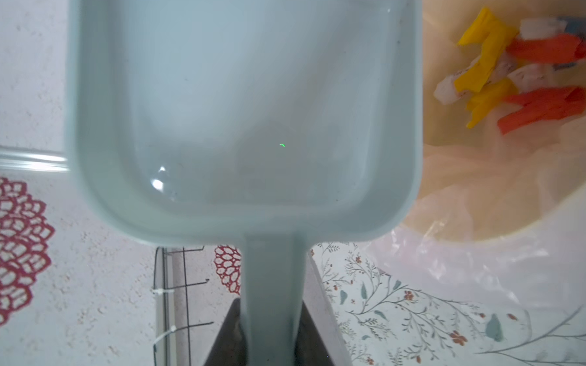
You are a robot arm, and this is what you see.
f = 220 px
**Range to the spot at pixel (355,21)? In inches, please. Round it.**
Roughly 4 in

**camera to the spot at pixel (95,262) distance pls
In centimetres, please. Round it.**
Roughly 38 cm

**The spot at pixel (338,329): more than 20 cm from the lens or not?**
Yes

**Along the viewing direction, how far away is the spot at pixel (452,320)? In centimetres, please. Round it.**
Roughly 36 cm

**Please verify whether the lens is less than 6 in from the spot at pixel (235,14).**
Yes

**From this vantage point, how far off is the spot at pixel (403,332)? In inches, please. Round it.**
Roughly 16 in

